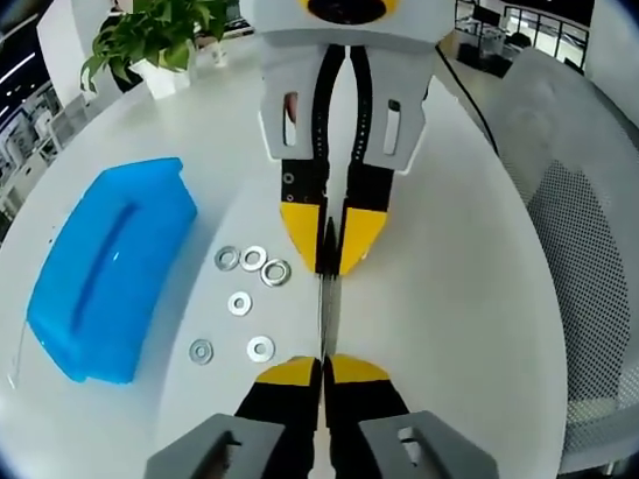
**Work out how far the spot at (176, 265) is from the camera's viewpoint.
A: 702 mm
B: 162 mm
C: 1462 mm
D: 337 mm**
B

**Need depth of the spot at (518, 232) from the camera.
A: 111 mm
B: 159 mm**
B

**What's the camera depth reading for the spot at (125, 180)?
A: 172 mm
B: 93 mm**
A

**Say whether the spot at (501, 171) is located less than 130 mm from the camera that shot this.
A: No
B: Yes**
A

